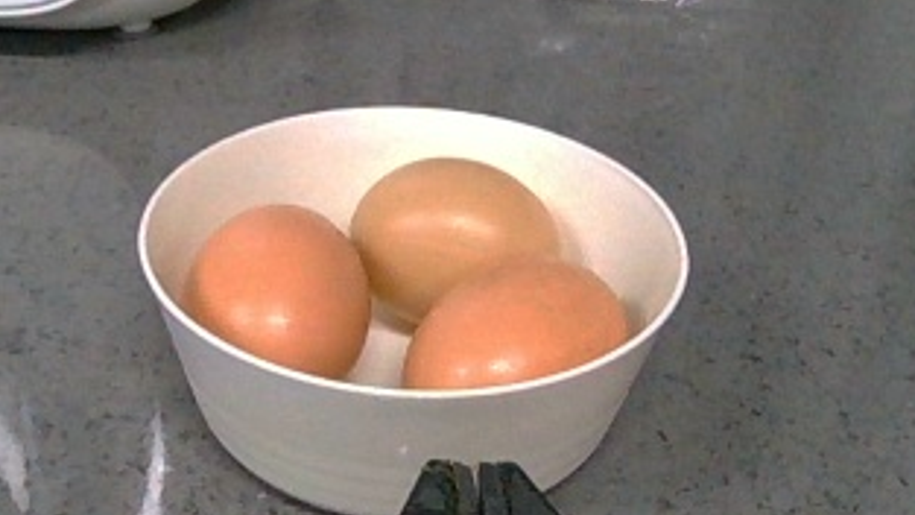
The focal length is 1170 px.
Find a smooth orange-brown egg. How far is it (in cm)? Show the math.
Location: (527, 320)
Edge pixels: (407, 348), (615, 297)
Apparent size = √((615 − 407)² + (348 − 297)²) = 214 px
Actual size ≈ 4.4 cm
Depth = focal length × actual size / apparent size = 1170 × 4.4 / 214 = 24.1 cm
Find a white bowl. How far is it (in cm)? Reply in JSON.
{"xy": [343, 446], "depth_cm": 21.7}
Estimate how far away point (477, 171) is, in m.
0.28
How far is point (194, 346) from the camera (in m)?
0.23
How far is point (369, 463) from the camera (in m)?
0.22
